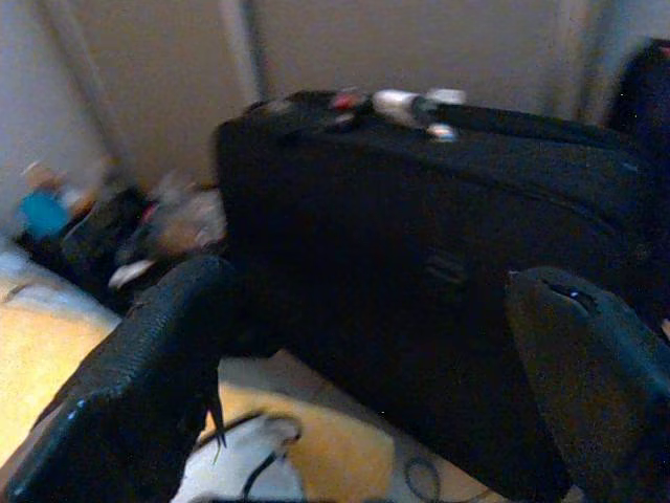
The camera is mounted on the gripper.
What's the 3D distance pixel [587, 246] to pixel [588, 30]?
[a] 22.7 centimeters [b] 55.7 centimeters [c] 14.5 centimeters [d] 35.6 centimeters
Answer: [d]
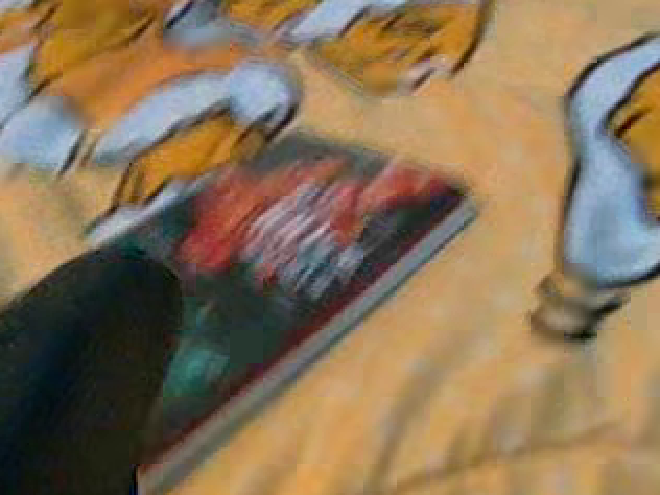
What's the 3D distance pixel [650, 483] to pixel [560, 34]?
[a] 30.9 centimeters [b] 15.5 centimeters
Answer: [a]
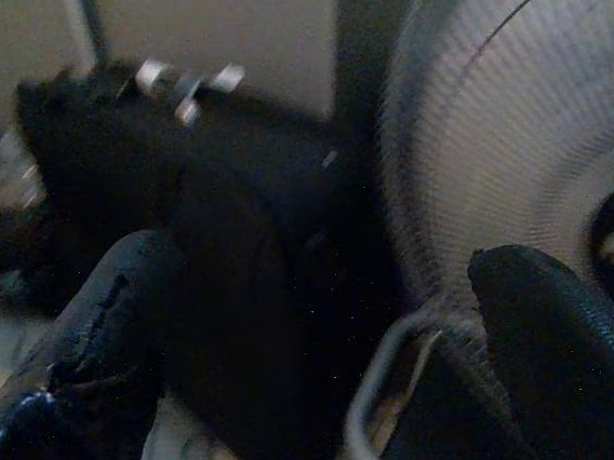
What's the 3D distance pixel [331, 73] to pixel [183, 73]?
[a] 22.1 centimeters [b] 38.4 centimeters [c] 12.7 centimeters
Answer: [a]
